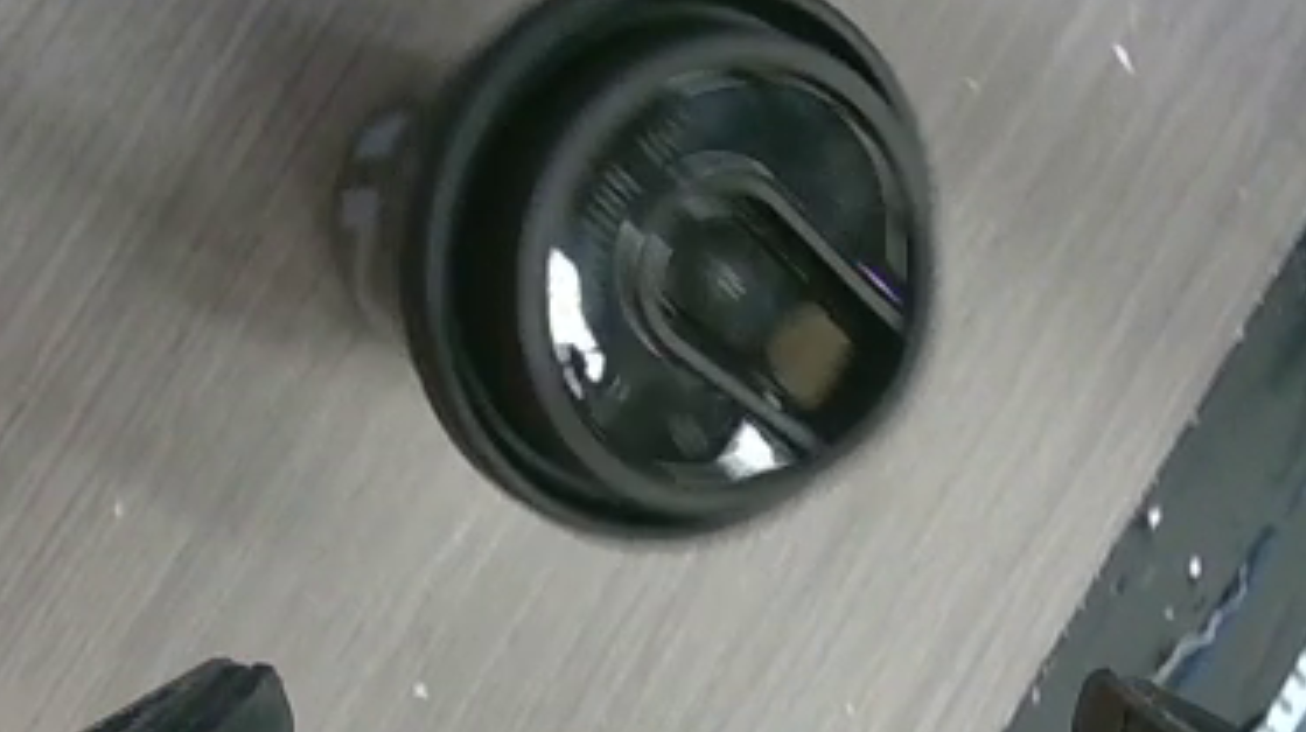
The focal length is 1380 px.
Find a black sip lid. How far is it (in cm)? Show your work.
Pixel: (670, 211)
Endpoints: (404, 246), (929, 246)
Size in pixels = 929 - 404 = 525 px
Physical size ~ 8.0 cm
Depth = focal length * physical size / size in pixels = 1380 * 8.0 / 525 = 21.0 cm
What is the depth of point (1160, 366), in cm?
41.3
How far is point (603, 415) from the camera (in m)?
0.197
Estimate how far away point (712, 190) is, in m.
0.196
